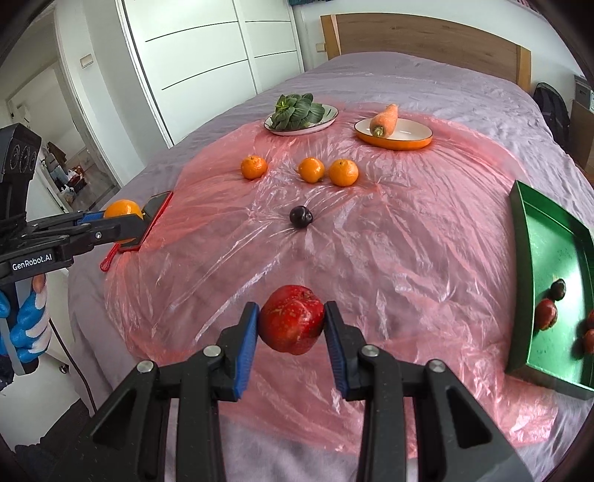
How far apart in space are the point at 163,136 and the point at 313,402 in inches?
46.32

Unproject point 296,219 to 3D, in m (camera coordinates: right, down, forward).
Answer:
(0.007, -0.036, 0.276)

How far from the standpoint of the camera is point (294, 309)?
10.3cm

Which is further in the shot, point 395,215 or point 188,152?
point 188,152

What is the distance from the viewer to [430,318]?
166 mm

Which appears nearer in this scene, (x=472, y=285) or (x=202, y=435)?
(x=202, y=435)

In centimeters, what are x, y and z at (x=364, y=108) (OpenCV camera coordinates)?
(19.6, -37.3, 50.0)

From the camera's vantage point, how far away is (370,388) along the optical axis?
0.208 feet

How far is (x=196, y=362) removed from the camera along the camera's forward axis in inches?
2.76

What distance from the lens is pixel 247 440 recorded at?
133 millimetres

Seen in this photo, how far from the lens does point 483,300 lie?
16.0 centimetres

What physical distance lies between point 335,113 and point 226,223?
39.9 centimetres

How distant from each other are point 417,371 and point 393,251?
168mm

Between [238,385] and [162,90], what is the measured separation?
1205mm

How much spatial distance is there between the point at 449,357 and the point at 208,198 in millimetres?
385

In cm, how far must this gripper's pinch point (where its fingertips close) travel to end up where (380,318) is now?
9.6

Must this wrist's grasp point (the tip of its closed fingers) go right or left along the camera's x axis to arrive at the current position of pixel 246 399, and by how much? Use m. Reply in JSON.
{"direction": "left", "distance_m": 0.037}

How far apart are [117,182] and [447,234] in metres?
1.820

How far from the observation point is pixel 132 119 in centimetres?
94.8

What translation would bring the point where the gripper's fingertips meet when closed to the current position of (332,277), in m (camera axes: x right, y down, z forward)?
(0.040, -0.009, 0.090)

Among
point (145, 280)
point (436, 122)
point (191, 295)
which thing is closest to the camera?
point (191, 295)

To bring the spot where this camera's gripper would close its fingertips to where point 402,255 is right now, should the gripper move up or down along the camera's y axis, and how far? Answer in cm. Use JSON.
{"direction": "up", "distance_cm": 3.0}

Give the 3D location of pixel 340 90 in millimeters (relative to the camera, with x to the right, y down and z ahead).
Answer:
(184, -578, 672)

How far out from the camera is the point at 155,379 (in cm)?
6.0

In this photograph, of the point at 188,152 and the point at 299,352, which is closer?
the point at 299,352

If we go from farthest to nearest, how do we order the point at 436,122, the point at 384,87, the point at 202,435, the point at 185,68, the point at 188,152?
1. the point at 185,68
2. the point at 384,87
3. the point at 188,152
4. the point at 436,122
5. the point at 202,435

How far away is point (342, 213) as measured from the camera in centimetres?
27.0
